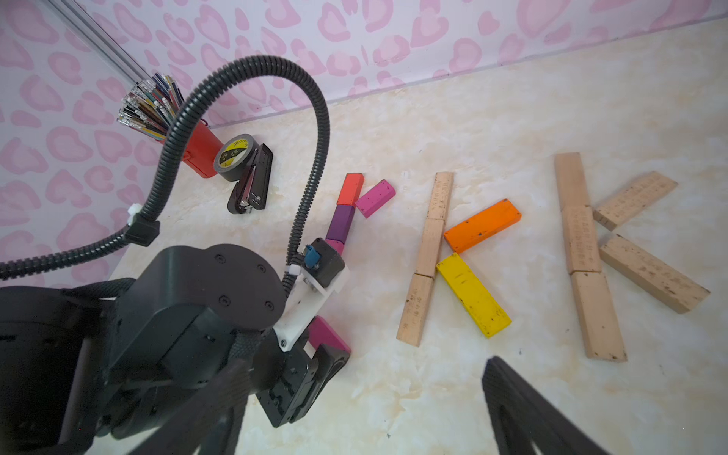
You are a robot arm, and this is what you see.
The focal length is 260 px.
**In this picture, the laid pink block near x=382, y=192 is left of the gripper or right? Return JSON.**
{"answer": "right"}

**Lateral shift needed to align the end effector with the orange block near x=484, y=225 (inches)? Return JSON. Count right as positive.**
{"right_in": 6.0}

**By how much, and which way, is the wooden block near x=653, y=275 off to the side of the gripper (inches)? Return JSON. Use signs: + is right.**
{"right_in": 10.8}

**Quick check: fingertips to the yellow block near x=491, y=319, along the approach axis, how far (inches)? Return JSON.**
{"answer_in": 5.5}

**sideways move needed to align with the yellow block near x=491, y=319 (inches)? Return JSON. Use signs: + is right.**
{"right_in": 5.4}

**how much further forward from the gripper tips to the laid pink block near x=382, y=192
(Unit: inches) Return JSON.**
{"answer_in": 12.5}

**What's the approach-axis offset to the orange block near x=484, y=225 from the fingertips (inches)? Return JSON.**
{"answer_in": 8.9}

